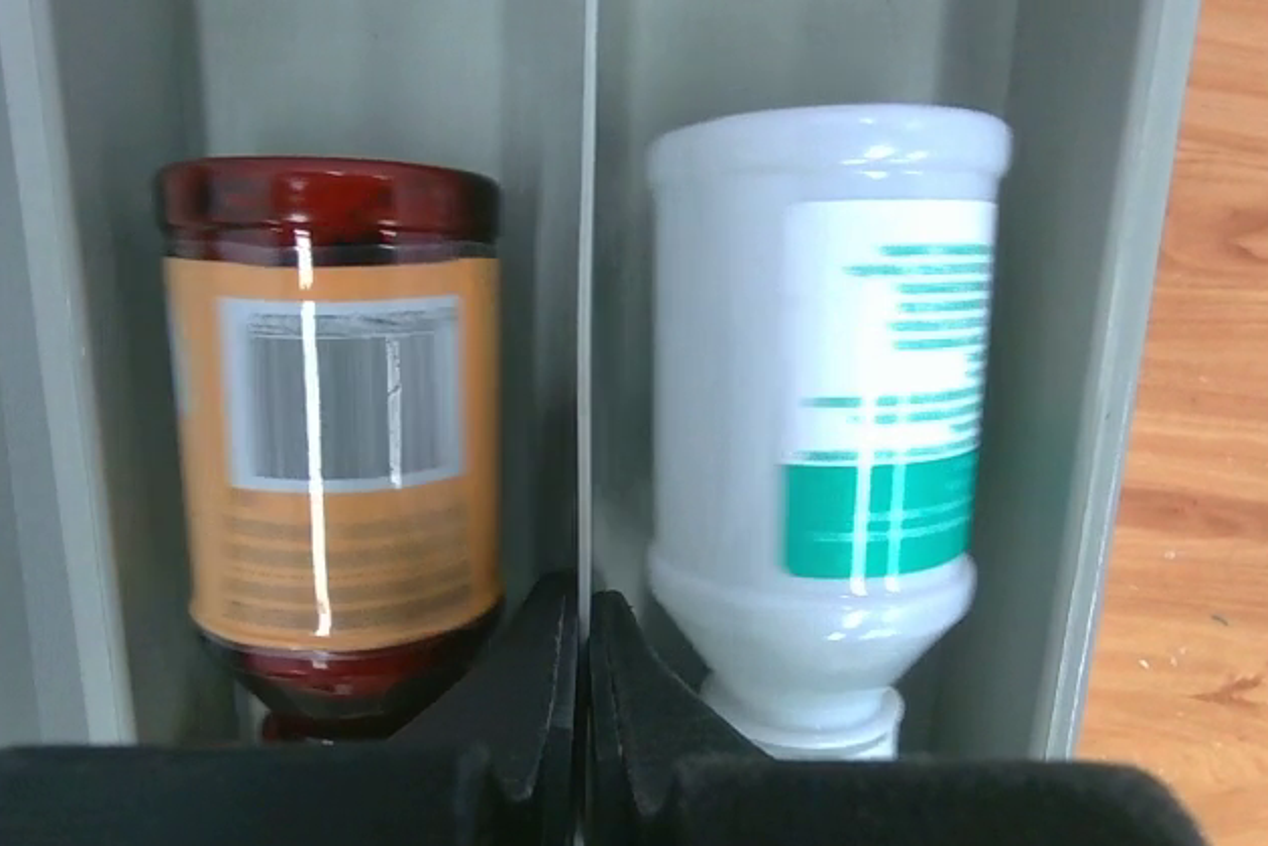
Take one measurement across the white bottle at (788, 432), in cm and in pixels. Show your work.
Real size ≈ 4.4 cm
Edge pixels: (655, 432), (978, 432)
Apparent size = 978 − 655 = 323 px
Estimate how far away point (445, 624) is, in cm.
12.2
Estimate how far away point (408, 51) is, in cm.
13.8
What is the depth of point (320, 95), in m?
0.139
